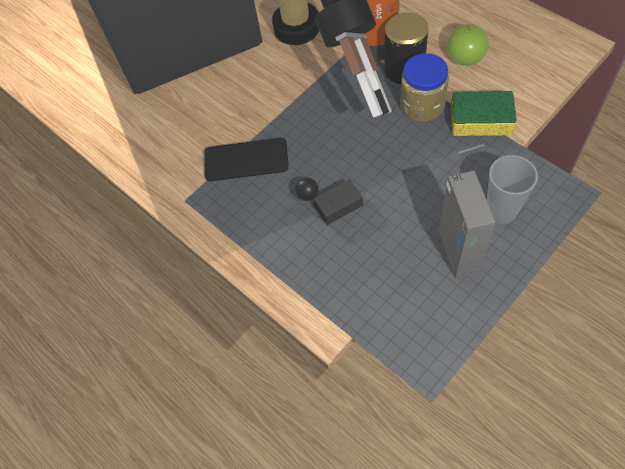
The distance between the lens and the box at (466, 224) is 0.86 m.
The distance between the lens and the cup at (511, 181) is 1.02 m.
The distance between the lens and the block at (338, 201) is 1.05 m.
The distance between the lens and the spot at (270, 156) is 1.13 m.
The distance between the lens and the can at (403, 42) is 1.10 m.
The distance between the lens and the spot at (387, 56) is 1.15 m.
The distance from the camera to the spot at (390, 193) is 1.08 m.
